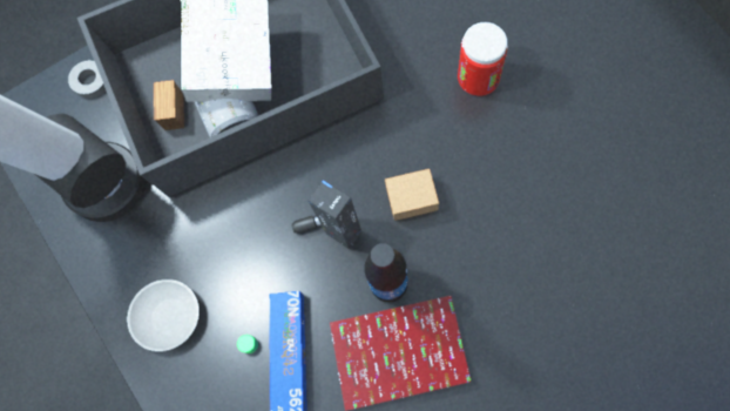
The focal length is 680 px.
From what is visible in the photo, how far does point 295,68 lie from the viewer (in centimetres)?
120.5

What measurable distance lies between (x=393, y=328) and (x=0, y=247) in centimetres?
135.0

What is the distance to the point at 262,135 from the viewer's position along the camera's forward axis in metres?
1.105

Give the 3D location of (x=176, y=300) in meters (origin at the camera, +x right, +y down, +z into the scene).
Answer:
(-0.295, 0.148, 1.108)

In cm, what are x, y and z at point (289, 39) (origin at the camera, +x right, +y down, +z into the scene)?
(-13.5, -29.9, 122.2)

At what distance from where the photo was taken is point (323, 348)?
1074mm

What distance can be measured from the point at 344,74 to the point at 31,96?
0.547 m

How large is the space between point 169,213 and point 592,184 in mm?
705

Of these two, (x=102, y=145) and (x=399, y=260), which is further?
(x=102, y=145)

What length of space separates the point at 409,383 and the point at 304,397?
15.7cm

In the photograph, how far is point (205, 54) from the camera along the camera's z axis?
3.517ft

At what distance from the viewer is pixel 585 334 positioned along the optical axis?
1.049m

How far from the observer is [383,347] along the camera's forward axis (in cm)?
104.9

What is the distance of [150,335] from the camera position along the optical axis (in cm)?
108.9

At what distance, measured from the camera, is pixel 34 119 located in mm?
910
